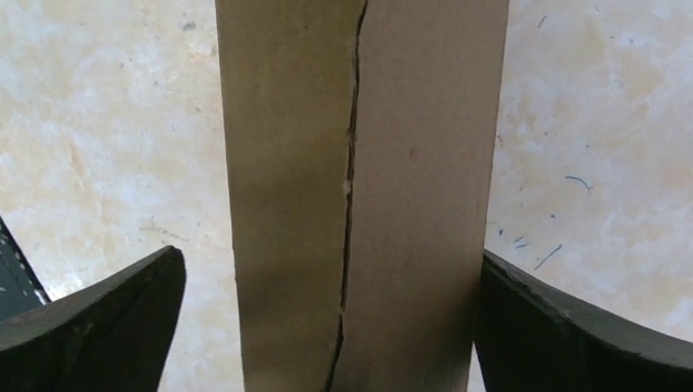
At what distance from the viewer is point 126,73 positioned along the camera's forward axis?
0.28 meters

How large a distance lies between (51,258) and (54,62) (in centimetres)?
12.9

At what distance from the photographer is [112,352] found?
98mm

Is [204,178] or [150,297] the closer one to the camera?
[150,297]

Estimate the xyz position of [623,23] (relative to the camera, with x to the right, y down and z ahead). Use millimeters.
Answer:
(163, -101, 282)

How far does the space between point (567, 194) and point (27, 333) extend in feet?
1.01

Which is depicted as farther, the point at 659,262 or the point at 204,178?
the point at 659,262

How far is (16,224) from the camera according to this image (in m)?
0.31

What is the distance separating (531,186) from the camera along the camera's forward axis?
1.021 ft

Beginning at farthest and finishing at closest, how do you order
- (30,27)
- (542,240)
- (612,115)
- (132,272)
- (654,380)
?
(542,240), (612,115), (30,27), (132,272), (654,380)

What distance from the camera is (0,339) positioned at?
76 millimetres

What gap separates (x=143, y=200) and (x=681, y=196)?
0.35 m

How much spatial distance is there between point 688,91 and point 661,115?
2.0 cm

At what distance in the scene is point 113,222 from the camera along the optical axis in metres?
0.31

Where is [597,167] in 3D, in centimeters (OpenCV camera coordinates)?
(16.0, -1.8, 30.9)

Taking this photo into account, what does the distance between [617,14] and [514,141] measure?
92mm

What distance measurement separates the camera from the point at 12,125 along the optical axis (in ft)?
0.94

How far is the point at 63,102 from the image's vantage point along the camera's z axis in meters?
0.28

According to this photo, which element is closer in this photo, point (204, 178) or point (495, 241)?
point (204, 178)

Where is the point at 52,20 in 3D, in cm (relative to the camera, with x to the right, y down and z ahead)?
(-17.0, -10.1, 26.8)

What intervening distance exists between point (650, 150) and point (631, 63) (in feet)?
0.19

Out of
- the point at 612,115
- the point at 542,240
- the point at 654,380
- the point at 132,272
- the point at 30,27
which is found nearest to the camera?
the point at 654,380

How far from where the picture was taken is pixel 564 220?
32.0 centimetres
